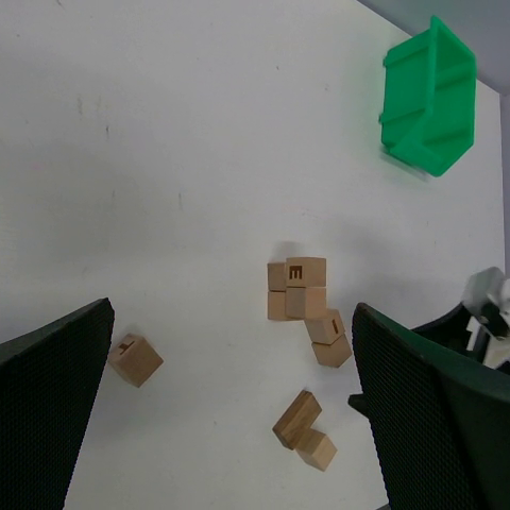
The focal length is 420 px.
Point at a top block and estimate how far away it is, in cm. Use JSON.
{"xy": [305, 271], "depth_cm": 40.8}
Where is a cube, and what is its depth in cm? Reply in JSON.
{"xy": [324, 329], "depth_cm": 46.7}
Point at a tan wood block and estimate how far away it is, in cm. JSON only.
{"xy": [334, 355], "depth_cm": 47.4}
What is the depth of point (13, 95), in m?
0.313
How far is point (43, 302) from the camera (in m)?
0.321
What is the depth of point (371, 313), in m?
0.128
